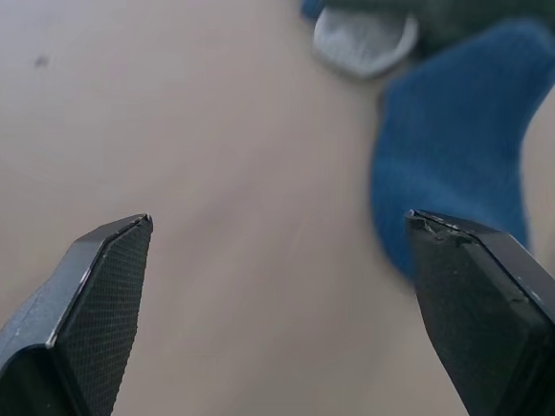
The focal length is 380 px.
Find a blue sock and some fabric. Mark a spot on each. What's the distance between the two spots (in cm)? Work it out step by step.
Blue sock: at (311, 7), depth ≈ 28.4 cm
Fabric: at (457, 115), depth ≈ 21.5 cm
Difference in the image plane ≈ 11.9 cm
Depth difference = 28.4 - 21.5 = 6.9 cm
Distance = √(difference in the image plane² + depth difference²) = √(11.9² + 6.9²) = 13.8 cm
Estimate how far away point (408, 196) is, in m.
0.20
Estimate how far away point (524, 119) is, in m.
0.21
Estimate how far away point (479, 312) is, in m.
0.07
